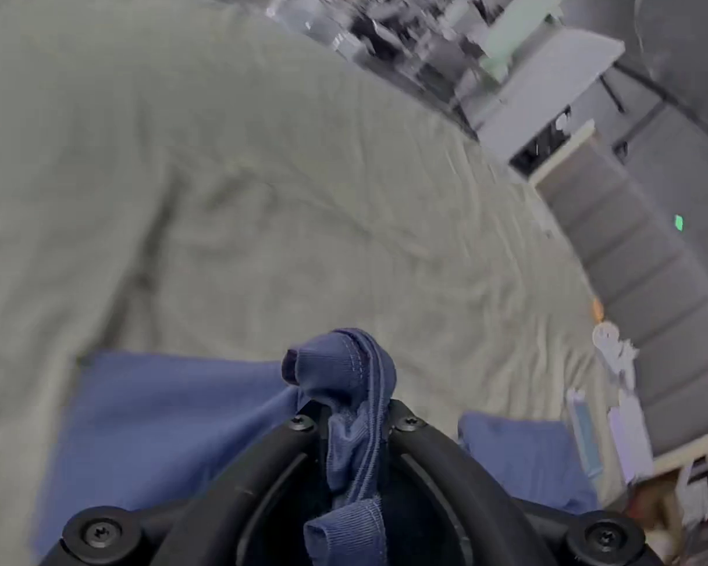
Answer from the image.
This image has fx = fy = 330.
what is distance of the surface at (509, 382) to the camera
Report lengths in cm. Round it. Tell me briefly.
=> The surface at (509, 382) sits 36cm from the camera.
Is the separation between the surface at (274, 112) and the camera under 19cm? (Y/N)
=> N.
From where this photo was taken, how far away is the surface at (366, 262) in cm? Round it. Tell me briefly.
=> Along the camera's viewing axis, the surface at (366, 262) is 31cm out.
